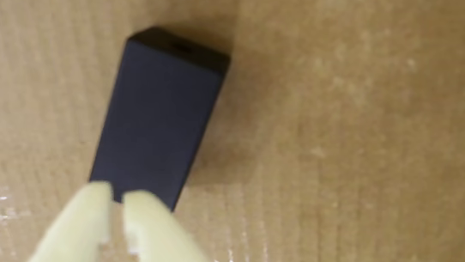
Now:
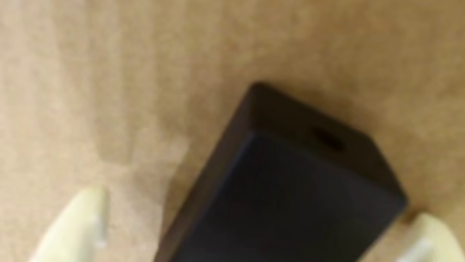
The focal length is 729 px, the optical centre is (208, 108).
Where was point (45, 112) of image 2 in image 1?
[30, 63]
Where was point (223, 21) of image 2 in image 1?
out of view
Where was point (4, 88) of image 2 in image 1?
[5, 50]
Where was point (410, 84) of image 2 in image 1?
[245, 13]
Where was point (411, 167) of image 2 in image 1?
[260, 72]
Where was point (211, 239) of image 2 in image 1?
[122, 116]
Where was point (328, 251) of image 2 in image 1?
[192, 113]
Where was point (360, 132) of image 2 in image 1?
[220, 49]
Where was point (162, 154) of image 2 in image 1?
[104, 83]
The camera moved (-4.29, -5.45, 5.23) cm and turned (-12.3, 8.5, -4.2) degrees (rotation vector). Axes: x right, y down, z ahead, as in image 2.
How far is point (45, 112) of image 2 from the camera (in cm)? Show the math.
Match in image 1: (30, 63)
Lens distortion: small
With the camera's turn undone = (30, 63) rotated by (12.3, -8.5, 4.2) degrees = (-90, -124)
Disparity in y = -124 - 112 = -236 px
Pixels from centre = -124 - 108 = -232 px
Depth = (focal length * move down - pixels from centre * move ahead) / disparity = (729 * (-5.45) - (-232) * 5.23) / (-236) = (-3973.05 - (-1213.36)) / (-236) = -2759.69 / (-236) = 11.7 cm
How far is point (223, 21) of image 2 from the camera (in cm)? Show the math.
Match in image 1: out of view, so can't triangulate
Depth ~ 10.7 cm
